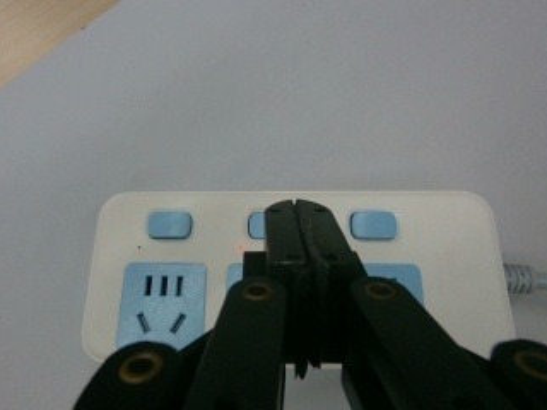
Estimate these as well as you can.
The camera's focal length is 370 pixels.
Measured from the camera, is the point at (144, 19) farther than the white power strip located at (448, 248)? (Y/N)

Y

distance camera the point at (527, 308)
In metres, please.

0.174

I'd like to know which is nearer the camera: the point at (168, 233) or the point at (354, 287).

point at (354, 287)

